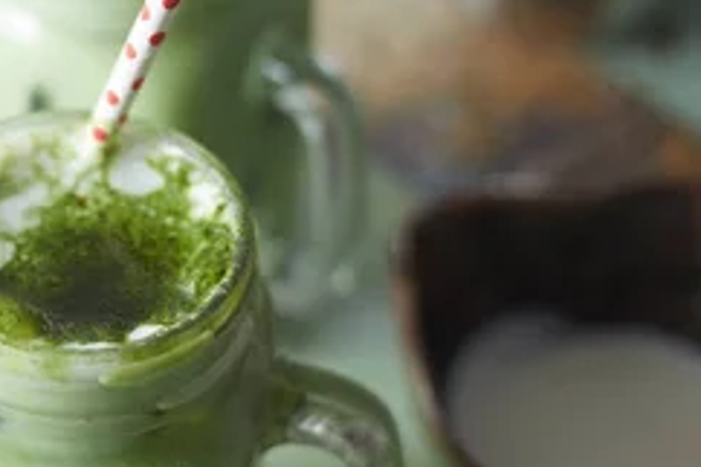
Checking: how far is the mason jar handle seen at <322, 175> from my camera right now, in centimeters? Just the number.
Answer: 83.5
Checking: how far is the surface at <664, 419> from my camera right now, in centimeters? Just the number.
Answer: 82.5
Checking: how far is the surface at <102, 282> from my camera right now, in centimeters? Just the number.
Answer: 71.0
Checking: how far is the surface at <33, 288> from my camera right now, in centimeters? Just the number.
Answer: 70.8
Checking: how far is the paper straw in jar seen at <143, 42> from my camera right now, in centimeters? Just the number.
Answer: 70.7
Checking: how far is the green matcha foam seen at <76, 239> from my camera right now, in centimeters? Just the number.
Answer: 71.7
